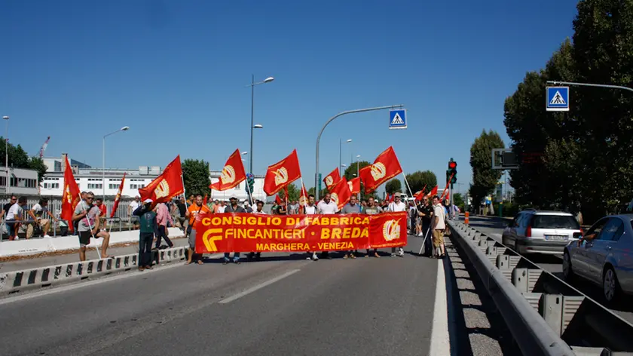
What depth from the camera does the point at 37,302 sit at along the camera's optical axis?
877cm

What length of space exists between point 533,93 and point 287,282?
37459mm

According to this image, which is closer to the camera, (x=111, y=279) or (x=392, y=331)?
(x=392, y=331)

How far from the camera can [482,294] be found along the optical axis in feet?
30.5

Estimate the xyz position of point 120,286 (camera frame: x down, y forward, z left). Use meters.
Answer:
(2.03, 10.49, 3.66)

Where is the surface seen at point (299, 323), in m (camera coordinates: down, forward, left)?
(1.84, 7.12, 0.21)

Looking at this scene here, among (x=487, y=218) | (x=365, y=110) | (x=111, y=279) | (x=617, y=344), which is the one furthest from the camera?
(x=487, y=218)

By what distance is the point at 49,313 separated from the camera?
784 centimetres

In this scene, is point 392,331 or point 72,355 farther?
point 392,331

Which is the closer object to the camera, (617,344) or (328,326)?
(617,344)

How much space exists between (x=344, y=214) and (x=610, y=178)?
748 inches

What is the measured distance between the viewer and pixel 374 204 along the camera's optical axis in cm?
2545

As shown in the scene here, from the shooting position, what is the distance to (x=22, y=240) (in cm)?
1700

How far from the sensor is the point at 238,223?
15.0 meters

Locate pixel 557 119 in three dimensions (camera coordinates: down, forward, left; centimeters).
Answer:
(-413, 3984, -1704)

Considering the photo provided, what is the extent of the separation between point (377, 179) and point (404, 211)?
13.8 feet

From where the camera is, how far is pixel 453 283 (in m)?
10.9

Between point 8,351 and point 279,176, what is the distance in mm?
13647

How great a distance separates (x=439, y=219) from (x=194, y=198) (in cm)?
823

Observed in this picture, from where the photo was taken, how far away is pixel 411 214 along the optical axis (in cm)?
3044

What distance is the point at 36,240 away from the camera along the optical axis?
57.3 ft

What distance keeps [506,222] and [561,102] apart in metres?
30.7

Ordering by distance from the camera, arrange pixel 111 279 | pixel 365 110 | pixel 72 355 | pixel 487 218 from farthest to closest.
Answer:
pixel 487 218 > pixel 365 110 > pixel 111 279 > pixel 72 355
